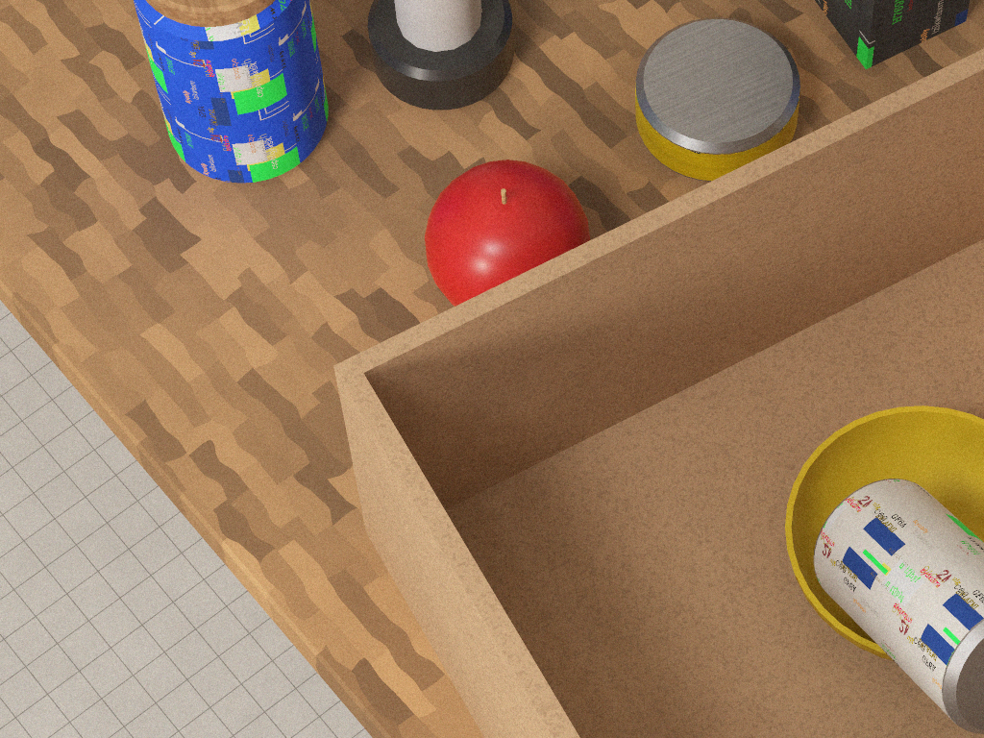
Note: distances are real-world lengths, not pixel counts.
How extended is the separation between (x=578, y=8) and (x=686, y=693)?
1.317ft

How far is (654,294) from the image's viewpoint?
1308mm

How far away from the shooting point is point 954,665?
1.201m

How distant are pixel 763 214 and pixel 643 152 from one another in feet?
0.630

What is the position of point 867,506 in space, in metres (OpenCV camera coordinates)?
(0.170, 0.063, 1.280)

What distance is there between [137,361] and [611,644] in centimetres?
28.6

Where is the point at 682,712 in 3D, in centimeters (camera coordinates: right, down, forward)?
(9.0, 16.1, 132.5)

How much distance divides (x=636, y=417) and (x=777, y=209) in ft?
0.501

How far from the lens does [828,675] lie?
1.331 metres

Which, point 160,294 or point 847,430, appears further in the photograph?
point 160,294

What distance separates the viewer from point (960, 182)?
4.507 feet

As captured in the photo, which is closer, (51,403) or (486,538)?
(486,538)

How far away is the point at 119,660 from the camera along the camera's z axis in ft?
7.803

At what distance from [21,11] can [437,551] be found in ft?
1.626

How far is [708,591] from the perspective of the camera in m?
1.354

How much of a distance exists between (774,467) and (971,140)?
185 mm

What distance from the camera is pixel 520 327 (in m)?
1.268

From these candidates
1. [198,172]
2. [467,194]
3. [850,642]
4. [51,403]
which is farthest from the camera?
[51,403]

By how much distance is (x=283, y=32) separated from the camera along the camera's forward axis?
1.382 metres

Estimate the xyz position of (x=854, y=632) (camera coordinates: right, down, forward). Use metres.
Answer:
(0.169, 0.123, 1.319)

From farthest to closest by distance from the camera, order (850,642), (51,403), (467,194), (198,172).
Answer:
(51,403) → (198,172) → (467,194) → (850,642)

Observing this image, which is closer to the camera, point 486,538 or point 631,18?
point 486,538

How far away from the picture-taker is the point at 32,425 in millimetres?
2490
